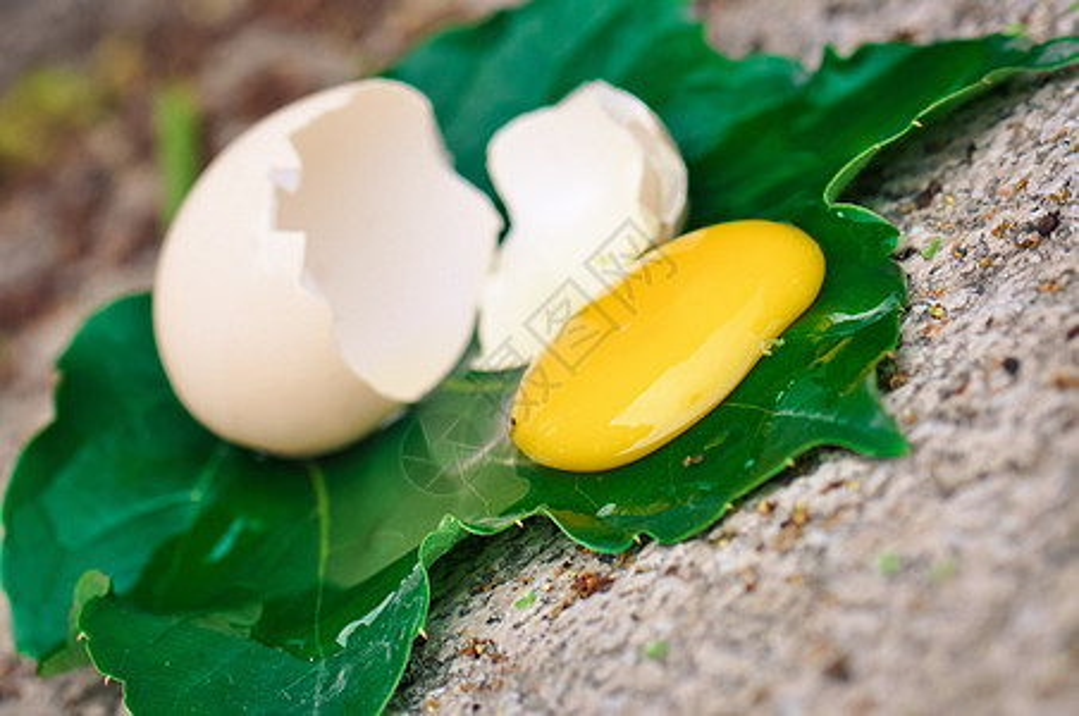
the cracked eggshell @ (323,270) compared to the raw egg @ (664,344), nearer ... The raw egg.
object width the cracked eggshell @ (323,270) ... 0.041 m.
